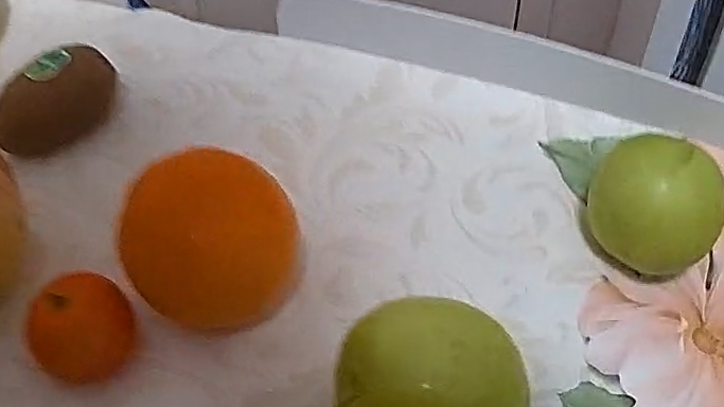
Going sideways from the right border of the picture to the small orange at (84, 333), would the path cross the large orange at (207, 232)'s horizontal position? yes
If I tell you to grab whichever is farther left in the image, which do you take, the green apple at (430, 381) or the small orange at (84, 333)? the small orange
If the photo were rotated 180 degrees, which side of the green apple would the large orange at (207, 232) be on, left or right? right
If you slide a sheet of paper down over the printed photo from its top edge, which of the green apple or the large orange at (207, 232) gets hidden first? the large orange
